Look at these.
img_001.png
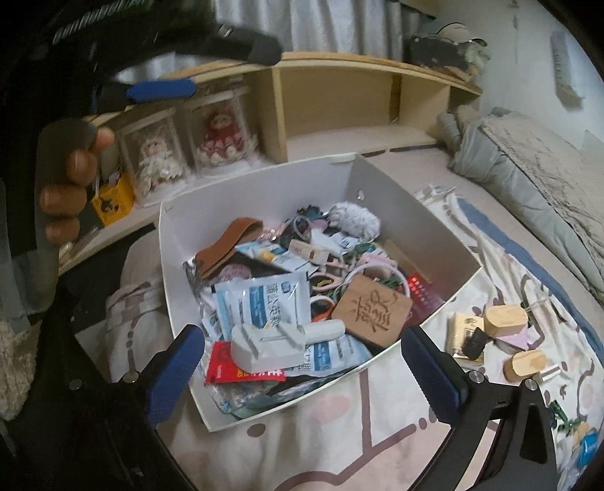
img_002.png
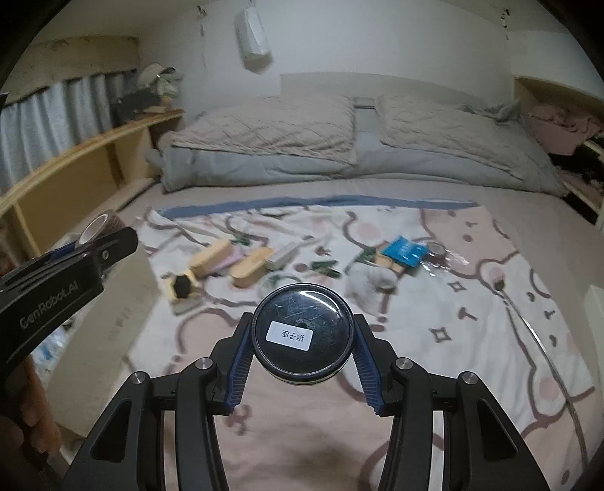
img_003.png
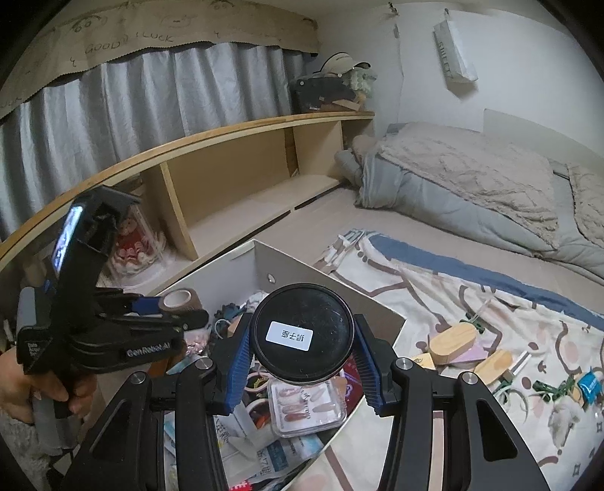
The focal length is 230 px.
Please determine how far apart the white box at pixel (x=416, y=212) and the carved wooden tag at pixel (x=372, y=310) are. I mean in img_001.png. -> 5.8in
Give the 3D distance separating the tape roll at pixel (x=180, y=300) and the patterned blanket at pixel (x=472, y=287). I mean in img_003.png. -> 18.6in
